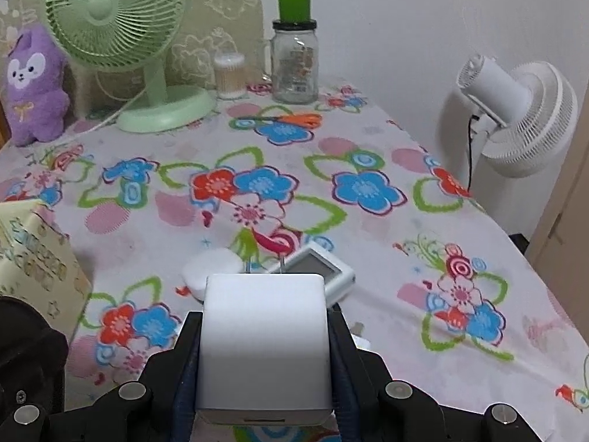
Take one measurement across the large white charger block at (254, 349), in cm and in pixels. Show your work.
Actual size ≈ 3.8 cm
Opposite edges: (199, 349), (329, 349)
Size in the image = 329 − 199 = 130 px
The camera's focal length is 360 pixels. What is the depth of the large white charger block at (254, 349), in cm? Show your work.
Distance = focal length × actual size ÷ size in the image = 360 × 3.8 ÷ 130 = 10.5 cm
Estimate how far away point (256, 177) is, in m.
0.404
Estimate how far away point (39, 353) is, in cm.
11.1
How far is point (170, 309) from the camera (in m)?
0.268
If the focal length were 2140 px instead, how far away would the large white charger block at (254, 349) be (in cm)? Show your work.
Distance = focal length × actual size ÷ size in the image = 2140 × 3.8 ÷ 130 = 62.6 cm
